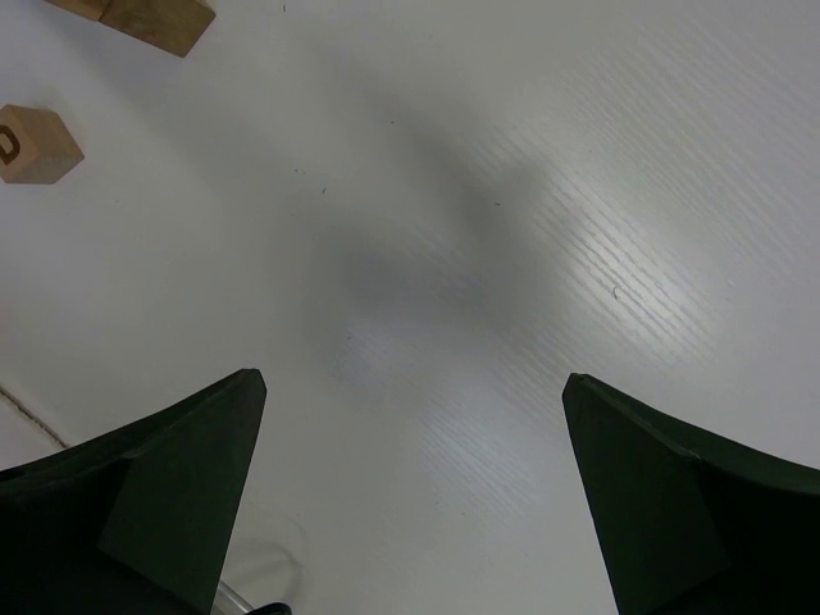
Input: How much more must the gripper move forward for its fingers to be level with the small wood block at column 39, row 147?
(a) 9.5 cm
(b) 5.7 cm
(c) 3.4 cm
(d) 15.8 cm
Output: d
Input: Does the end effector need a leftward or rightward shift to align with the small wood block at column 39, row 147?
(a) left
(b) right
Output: a
